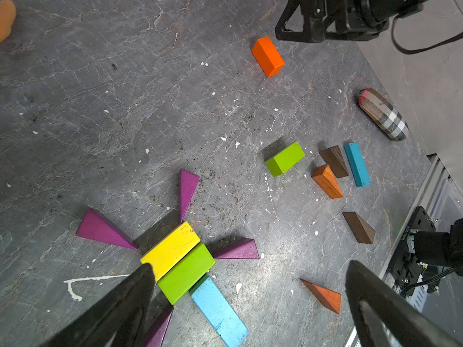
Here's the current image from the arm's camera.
<question>Please give the horizontal and the vertical move that line up the jaws with the green brick @ column 176, row 282. Use inches. Return JSON. Use signs: + is right and up.</question>
<answer>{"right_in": -3, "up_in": -5}</answer>
<question>Does the yellow brick @ column 163, row 257 appear on the left or right relative to the tool tip? Return JSON.</question>
<answer>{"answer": "left"}</answer>
<question>Measure the gap from the fingertips to the orange brick @ column 267, row 55. Use inches. Return JSON.</question>
<answer>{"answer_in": 14}</answer>
<question>Is the green brick @ column 176, row 282 beyond where the jaws end up after a 1.8 in advance along their pointing direction? Return JSON.</question>
<answer>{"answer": true}</answer>
<question>Along the approach direction, how far is the yellow brick @ column 163, row 257 past the fingertips (inches)? Return JSON.</question>
<answer>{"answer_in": 3}</answer>
